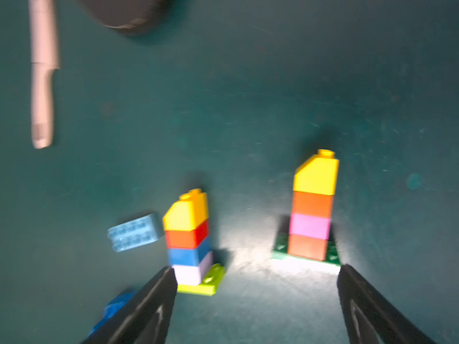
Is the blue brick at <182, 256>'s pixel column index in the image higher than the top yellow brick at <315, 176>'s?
no
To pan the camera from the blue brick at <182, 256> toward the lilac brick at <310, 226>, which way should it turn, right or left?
right
